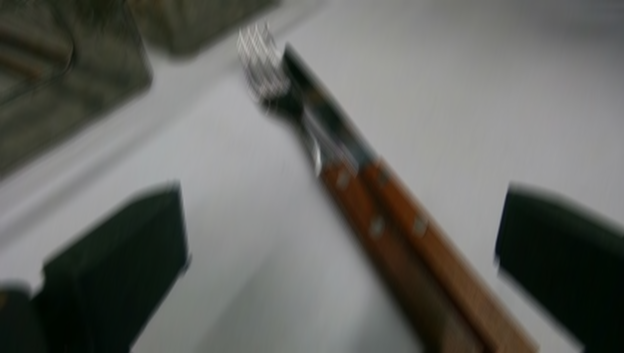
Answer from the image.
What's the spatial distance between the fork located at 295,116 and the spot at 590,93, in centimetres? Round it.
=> 20cm
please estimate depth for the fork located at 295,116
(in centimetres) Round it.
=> 17cm
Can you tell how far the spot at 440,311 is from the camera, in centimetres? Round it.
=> 11cm
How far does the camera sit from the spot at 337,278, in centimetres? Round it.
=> 13cm
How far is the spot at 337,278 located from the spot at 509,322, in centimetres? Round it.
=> 6cm
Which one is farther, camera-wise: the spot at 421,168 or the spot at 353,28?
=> the spot at 353,28
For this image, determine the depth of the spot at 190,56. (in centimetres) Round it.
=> 21cm
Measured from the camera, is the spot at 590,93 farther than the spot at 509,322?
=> yes
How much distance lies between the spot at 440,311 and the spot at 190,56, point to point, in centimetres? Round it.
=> 20cm
